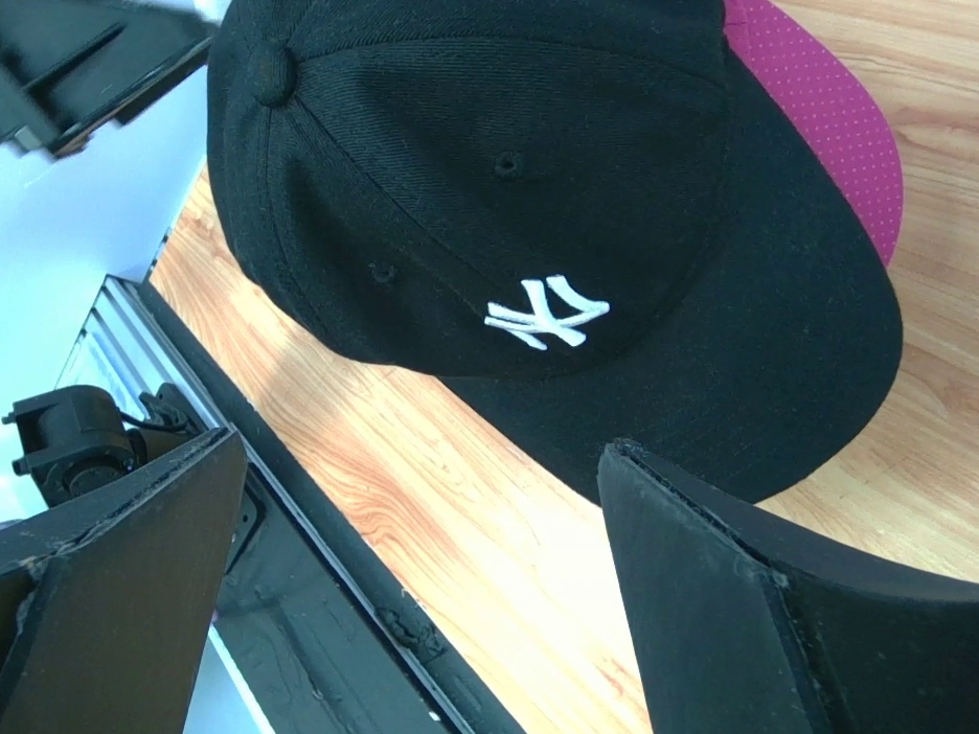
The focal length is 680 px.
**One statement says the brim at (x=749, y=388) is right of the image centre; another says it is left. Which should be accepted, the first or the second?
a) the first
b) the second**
a

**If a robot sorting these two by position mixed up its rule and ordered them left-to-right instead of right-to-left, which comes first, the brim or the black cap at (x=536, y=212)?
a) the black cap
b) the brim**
a

